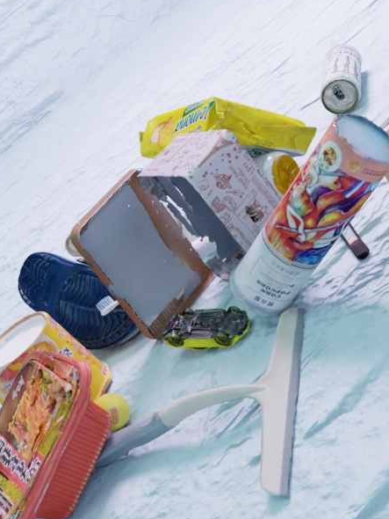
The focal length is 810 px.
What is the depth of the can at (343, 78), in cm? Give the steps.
Edge pixels: (344, 43), (339, 114)
Physical span ≈ 10.6 cm
Apparent span = √((344 - 339)² + (114 - 43)²) = 71 px
Depth = focal length × physical span / apparent span = 810 × 10.6 / 71 = 120.9 cm
